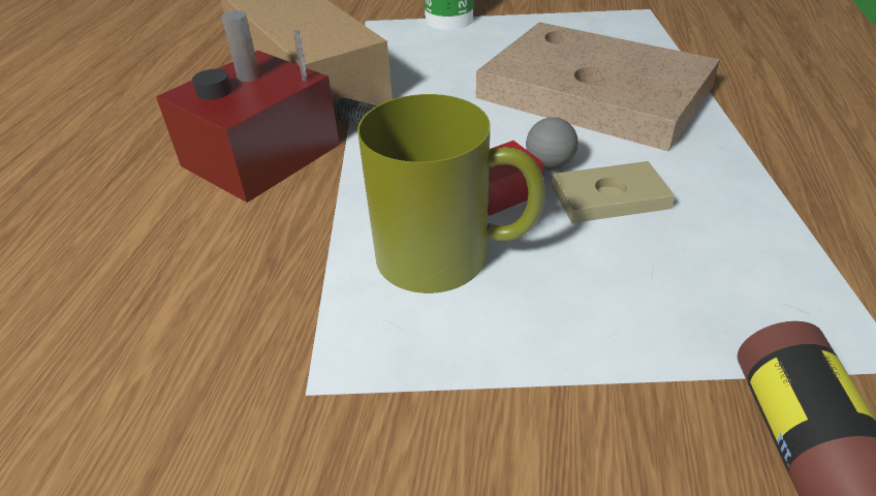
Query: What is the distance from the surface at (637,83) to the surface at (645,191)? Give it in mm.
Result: 149
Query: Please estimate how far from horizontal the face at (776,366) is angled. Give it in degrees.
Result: 47
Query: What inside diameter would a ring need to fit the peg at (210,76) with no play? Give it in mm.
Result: 26
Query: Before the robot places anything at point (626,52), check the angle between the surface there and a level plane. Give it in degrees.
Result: 0
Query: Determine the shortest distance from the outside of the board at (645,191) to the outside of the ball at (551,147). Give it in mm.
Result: 9
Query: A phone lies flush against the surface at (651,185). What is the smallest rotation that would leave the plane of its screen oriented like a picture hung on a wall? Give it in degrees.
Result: 90
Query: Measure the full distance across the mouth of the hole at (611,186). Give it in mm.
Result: 23
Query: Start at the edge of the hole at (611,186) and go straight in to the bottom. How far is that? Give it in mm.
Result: 8
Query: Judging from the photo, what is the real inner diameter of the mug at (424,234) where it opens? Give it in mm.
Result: 74
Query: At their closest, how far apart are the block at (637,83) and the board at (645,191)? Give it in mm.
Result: 39
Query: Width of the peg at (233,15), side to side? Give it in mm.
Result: 18
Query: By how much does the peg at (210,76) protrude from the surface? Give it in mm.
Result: 12
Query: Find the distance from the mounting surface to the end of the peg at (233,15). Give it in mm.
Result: 48
